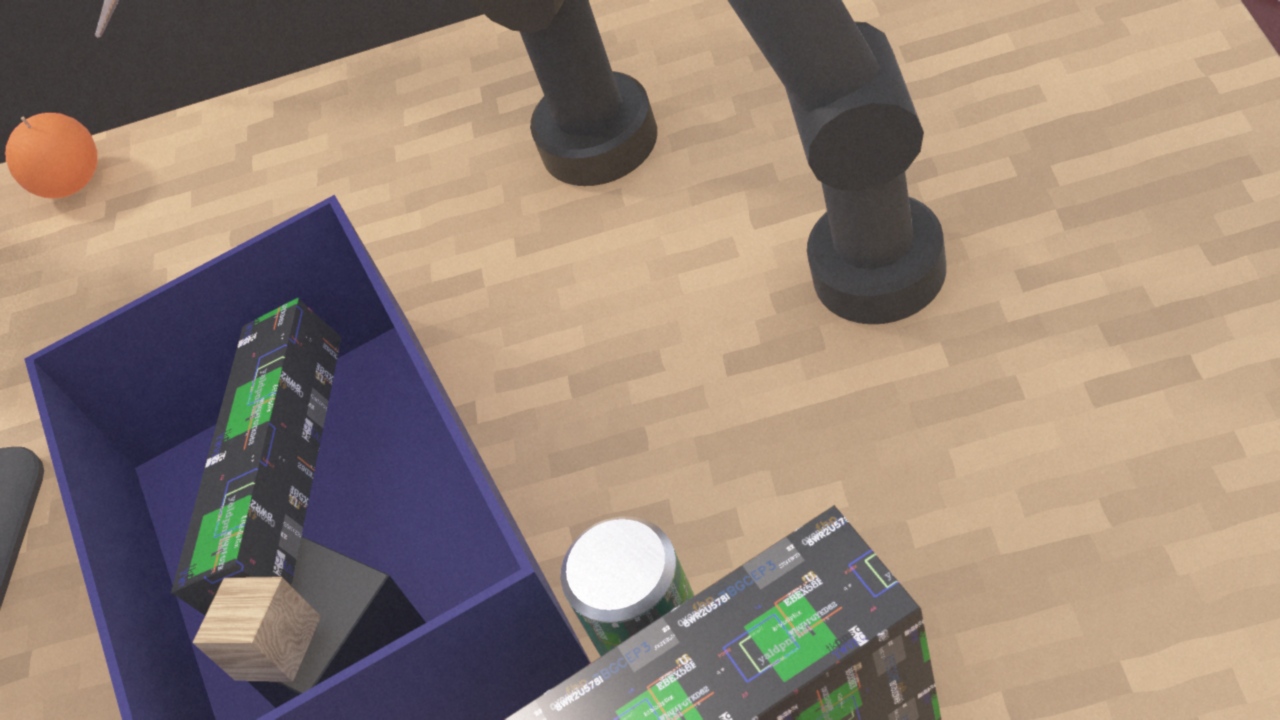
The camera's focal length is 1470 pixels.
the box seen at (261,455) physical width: 6 centimetres
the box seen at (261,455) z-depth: 77 centimetres
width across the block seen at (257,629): 5 centimetres
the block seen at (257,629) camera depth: 69 centimetres
